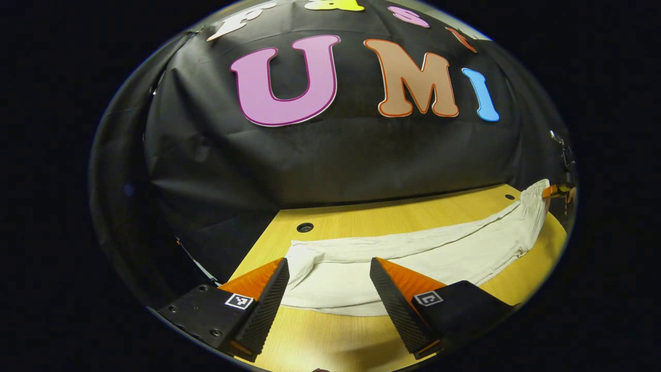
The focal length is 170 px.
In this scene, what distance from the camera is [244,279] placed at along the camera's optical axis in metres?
0.091

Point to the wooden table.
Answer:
(341, 219)

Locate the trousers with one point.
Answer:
(392, 258)

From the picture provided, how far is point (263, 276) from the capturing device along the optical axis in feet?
0.326

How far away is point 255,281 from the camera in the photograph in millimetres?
90

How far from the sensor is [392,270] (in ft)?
0.357

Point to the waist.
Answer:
[534,199]

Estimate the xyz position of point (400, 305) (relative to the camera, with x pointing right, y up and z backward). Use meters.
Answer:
(0.041, -0.077, -0.066)

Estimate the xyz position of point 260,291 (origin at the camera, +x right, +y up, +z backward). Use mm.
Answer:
(-44, -74, -80)

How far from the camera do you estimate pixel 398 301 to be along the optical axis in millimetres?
71

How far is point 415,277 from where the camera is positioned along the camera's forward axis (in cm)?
9.4

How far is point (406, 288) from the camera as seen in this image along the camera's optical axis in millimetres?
81

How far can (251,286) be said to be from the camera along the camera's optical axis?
0.273 feet
